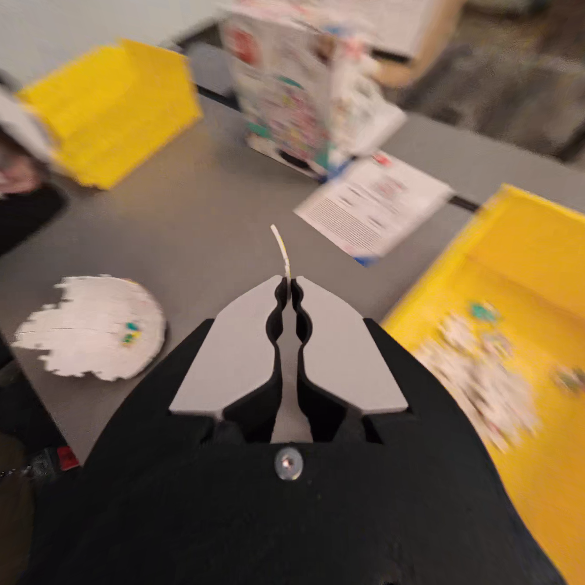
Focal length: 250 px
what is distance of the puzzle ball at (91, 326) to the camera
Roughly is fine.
About 0.31 m
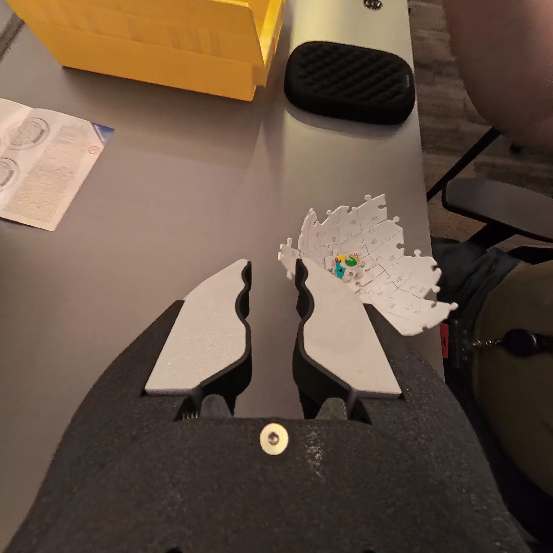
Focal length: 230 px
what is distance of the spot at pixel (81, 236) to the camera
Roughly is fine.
About 0.25 m
